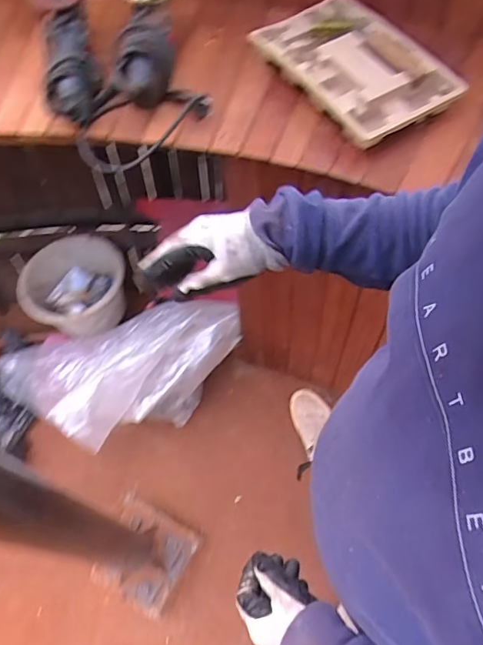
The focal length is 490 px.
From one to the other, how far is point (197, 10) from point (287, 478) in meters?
1.096

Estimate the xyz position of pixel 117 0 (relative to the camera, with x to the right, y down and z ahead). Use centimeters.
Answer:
(-22.5, -58.4, 89.5)

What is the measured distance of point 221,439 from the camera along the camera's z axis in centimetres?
138.4

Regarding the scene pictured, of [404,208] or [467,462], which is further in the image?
[404,208]

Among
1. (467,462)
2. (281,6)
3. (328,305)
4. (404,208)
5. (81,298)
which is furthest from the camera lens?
(81,298)

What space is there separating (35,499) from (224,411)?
84.1 cm

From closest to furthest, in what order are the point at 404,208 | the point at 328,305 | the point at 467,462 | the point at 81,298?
the point at 467,462
the point at 404,208
the point at 328,305
the point at 81,298

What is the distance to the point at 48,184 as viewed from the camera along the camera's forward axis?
132.0 centimetres

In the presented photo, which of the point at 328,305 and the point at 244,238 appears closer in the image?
the point at 244,238

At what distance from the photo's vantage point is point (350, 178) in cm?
71.9

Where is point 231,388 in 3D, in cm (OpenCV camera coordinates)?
(-2.8, 19.2, 144.2)

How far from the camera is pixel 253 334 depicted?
126.7 centimetres

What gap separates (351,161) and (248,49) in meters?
0.282

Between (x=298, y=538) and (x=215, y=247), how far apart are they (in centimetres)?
101.1

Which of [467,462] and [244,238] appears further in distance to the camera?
[244,238]

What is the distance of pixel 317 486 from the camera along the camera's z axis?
422 mm

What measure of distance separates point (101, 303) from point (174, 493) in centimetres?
53.7

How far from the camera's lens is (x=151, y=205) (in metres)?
1.347

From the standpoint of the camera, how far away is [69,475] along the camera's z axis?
132.1 centimetres

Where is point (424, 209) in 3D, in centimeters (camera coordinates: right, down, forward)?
(17.8, -11.0, 48.6)

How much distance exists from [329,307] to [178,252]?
63.3 cm

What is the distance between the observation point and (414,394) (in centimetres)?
29.1

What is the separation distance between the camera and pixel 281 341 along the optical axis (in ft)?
4.080
